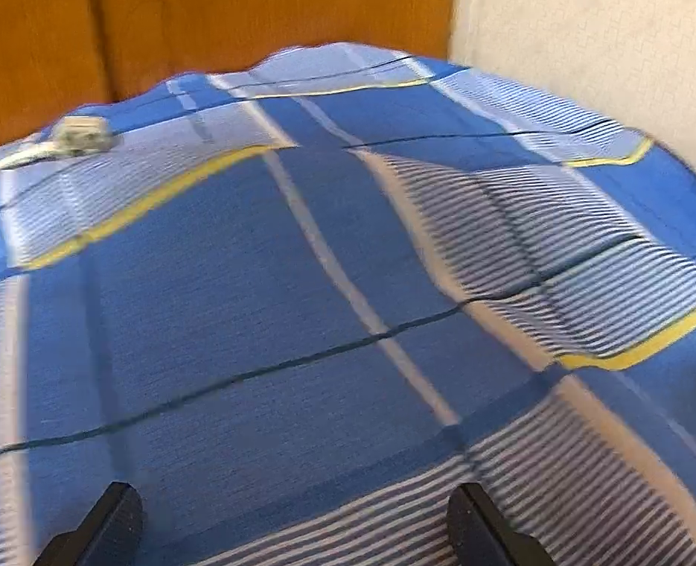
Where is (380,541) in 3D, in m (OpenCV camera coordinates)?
(0.010, 0.065, 0.104)

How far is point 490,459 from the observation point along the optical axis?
12.4 centimetres

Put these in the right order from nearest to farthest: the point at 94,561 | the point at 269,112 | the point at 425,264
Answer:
1. the point at 94,561
2. the point at 425,264
3. the point at 269,112

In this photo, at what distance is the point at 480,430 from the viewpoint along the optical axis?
13.1 centimetres

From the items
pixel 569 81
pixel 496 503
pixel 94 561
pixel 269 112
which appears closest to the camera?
pixel 94 561

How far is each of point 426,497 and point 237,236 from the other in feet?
0.418

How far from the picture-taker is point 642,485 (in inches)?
4.01

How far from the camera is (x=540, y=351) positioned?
0.481 feet

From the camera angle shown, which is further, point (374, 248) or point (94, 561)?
point (374, 248)

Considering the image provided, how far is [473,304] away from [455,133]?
0.177 metres

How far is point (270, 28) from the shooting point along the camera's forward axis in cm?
40.1

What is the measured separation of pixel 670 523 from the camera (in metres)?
0.089

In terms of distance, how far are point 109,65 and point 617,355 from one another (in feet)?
1.405

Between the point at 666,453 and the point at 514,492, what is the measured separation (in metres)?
0.051

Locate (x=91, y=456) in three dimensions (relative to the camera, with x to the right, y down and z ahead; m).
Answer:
(-0.076, 0.050, 0.114)

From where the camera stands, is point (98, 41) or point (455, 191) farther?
point (98, 41)

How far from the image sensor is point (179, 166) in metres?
0.202

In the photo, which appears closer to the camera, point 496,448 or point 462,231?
point 496,448

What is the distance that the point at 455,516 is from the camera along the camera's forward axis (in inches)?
4.03

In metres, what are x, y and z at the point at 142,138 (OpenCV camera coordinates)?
(-0.137, -0.105, 0.285)

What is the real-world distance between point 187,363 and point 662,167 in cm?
36.8

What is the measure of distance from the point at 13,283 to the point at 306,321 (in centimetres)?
14.0

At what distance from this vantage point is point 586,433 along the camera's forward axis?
12.1 centimetres
